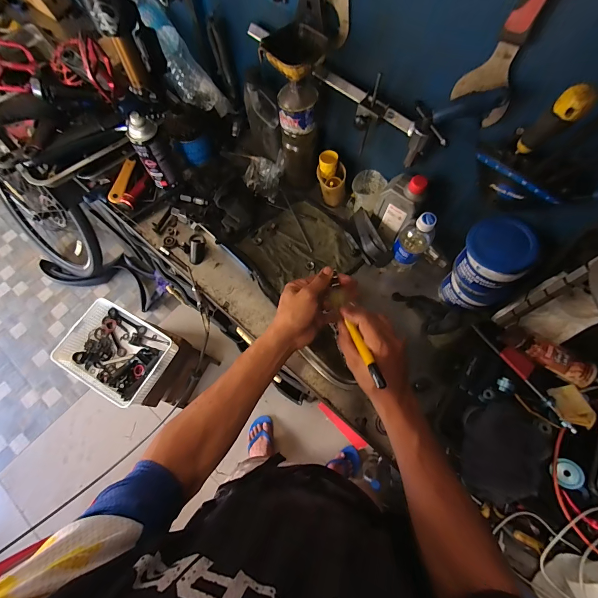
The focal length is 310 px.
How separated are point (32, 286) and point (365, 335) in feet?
6.440

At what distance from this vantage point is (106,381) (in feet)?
3.417

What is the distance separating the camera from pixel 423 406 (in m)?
0.589

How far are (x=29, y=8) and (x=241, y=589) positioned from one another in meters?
1.747

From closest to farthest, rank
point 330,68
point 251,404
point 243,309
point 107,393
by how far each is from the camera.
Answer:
1. point 251,404
2. point 330,68
3. point 243,309
4. point 107,393

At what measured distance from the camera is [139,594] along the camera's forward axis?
20.6cm

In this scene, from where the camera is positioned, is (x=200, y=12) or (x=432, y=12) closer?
(x=432, y=12)

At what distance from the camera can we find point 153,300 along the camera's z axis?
1.549 metres

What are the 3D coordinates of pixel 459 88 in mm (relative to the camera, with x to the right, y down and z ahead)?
(225, -295, 434)

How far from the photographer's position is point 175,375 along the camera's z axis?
1161 millimetres

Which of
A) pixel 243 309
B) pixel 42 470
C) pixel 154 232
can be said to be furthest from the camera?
pixel 42 470

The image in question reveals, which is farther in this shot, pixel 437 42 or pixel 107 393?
pixel 107 393

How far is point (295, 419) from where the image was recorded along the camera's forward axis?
54.48 inches

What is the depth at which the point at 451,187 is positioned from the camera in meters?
0.582

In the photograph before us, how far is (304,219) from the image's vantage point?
0.739 metres

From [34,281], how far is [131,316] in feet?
3.247

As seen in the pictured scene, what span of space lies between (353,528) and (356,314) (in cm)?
27.0

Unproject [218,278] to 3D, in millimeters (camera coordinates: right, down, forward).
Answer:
(-180, -46, 688)

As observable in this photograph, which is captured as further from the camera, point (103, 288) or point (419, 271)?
point (103, 288)

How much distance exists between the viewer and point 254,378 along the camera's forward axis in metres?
0.415

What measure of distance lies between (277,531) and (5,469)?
5.468 ft

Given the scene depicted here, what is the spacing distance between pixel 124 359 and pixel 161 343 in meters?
0.135

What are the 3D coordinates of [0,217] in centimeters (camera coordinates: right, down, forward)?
(-170.5, -46.5, 177.0)
